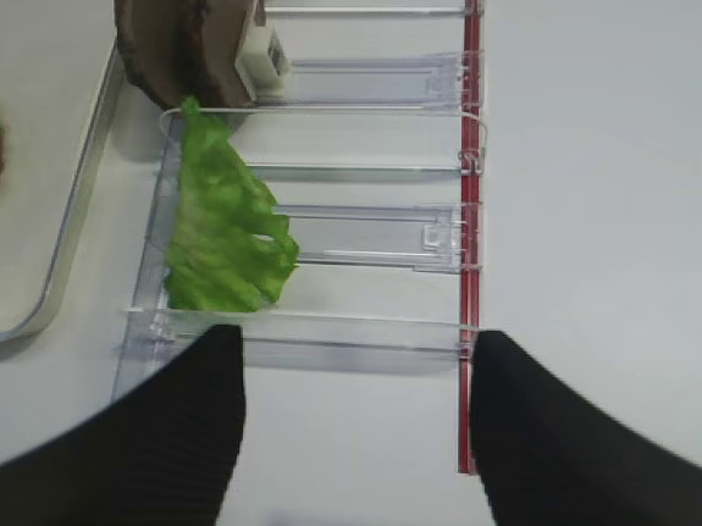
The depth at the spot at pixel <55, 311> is 0.341 meters.
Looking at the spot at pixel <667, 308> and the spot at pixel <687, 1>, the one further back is the spot at pixel <687, 1>.
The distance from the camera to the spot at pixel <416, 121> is 0.356 meters.
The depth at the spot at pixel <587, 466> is 0.071 meters.
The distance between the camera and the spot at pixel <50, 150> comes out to 0.379 meters.
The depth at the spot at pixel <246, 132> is 0.368 meters.
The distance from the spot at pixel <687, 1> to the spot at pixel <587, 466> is 0.391 meters.
